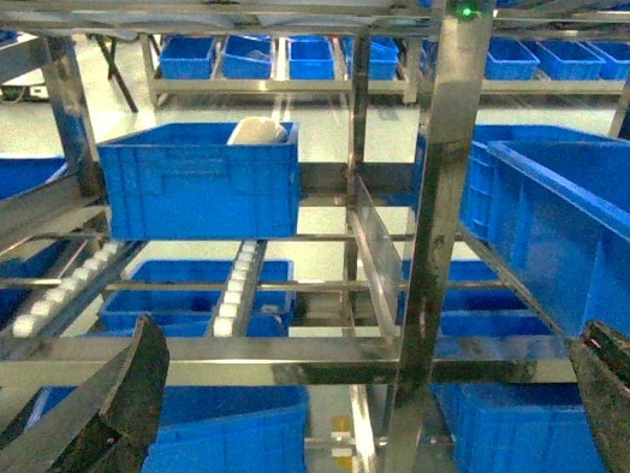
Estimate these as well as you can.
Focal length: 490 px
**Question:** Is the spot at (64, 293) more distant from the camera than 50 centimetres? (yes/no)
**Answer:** Yes

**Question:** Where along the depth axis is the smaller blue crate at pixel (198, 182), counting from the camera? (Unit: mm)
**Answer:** That's 791 millimetres.

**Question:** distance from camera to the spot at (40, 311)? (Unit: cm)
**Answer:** I'd estimate 62.1 centimetres.

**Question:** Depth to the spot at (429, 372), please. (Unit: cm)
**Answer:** 52.8 centimetres or so.

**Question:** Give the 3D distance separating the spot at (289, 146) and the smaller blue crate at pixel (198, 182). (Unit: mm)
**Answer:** The distance is about 158 millimetres.

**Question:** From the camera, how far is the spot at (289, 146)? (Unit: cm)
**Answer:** Roughly 77.6 centimetres from the viewpoint.

